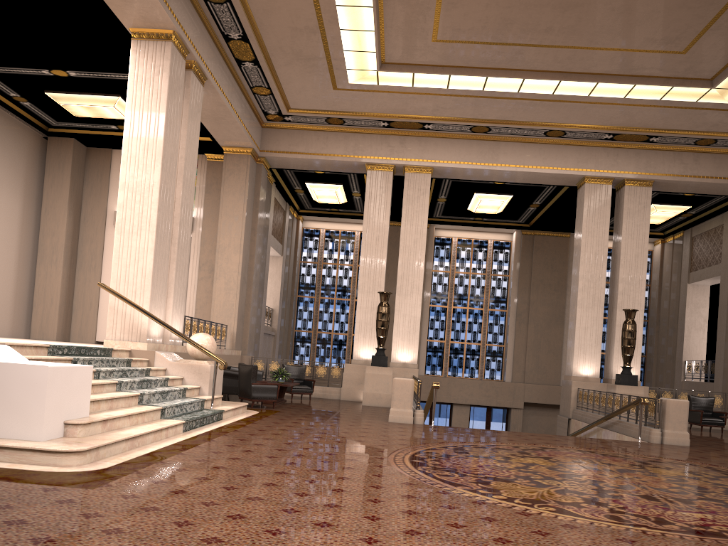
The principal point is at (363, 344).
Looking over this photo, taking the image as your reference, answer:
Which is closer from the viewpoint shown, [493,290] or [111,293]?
[111,293]

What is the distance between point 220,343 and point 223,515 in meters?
11.7

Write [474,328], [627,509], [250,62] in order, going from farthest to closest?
[474,328] → [250,62] → [627,509]

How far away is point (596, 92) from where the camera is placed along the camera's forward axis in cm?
1372

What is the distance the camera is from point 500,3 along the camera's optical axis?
429 inches

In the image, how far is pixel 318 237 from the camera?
956 inches

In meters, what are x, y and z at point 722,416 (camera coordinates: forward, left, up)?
(14.06, -8.05, -1.60)

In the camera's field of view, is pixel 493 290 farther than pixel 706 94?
Yes

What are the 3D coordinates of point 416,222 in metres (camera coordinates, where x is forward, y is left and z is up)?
(16.72, -1.41, 3.28)

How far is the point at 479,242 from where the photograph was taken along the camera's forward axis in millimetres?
23957

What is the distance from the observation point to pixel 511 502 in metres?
5.15

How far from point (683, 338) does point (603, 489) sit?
674 inches

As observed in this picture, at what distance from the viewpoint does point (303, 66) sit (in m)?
13.5

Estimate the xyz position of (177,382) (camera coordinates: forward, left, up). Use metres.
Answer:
(10.11, 3.01, -0.61)

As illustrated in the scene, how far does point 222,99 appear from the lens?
43.4ft

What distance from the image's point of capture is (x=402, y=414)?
37.1ft

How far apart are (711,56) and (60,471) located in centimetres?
1331

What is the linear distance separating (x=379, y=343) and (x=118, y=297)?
7.00m

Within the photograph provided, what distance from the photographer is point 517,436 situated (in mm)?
10420

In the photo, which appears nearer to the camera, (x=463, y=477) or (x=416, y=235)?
(x=463, y=477)

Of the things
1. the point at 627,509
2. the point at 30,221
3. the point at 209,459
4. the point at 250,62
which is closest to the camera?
the point at 627,509

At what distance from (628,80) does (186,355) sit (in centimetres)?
1075

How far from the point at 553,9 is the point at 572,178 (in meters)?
6.34
